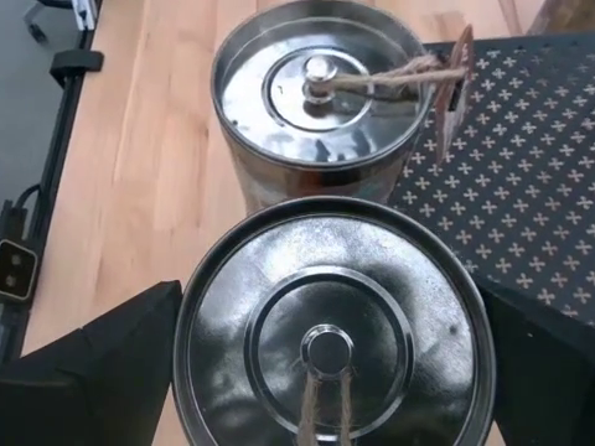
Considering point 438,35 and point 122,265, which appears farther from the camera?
point 438,35

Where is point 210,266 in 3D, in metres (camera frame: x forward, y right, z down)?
(0.103, -0.023, 0.011)

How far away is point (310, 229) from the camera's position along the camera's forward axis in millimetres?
104

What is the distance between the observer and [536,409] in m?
0.074

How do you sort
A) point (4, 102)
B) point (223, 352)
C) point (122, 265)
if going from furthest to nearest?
point (4, 102) > point (122, 265) > point (223, 352)

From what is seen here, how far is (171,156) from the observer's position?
1.309 feet

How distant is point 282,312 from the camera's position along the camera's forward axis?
0.099m

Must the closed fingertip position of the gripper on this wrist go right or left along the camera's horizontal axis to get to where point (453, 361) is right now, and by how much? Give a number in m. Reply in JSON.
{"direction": "right", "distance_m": 0.029}

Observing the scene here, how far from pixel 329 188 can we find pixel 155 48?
0.414 m

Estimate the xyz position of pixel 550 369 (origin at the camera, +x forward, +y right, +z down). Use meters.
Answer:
(0.070, 0.043, 0.025)

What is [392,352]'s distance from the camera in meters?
0.093

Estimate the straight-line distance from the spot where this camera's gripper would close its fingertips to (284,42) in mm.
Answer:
97

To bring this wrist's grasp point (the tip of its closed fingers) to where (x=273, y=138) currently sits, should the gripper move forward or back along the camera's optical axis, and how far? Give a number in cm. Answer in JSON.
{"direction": "forward", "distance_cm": 2.4}

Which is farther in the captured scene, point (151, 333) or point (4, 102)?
point (4, 102)

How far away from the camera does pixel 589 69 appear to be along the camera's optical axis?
0.246 m

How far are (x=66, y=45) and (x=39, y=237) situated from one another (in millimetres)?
1649

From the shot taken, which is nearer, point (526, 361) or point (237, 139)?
point (526, 361)

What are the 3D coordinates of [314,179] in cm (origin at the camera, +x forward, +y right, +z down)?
(13.1, 0.5, -1.4)

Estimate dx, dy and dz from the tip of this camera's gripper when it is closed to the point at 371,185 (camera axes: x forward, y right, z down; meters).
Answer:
(0.031, 0.020, -0.032)

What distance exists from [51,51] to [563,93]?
1.940 meters

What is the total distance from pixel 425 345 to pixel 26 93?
1.910 m

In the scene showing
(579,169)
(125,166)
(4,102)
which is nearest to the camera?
(579,169)

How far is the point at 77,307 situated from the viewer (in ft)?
1.120

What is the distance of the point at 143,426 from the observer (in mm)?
77

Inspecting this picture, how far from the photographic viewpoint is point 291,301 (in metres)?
0.100

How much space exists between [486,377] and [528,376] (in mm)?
13

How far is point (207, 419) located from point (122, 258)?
0.989 ft
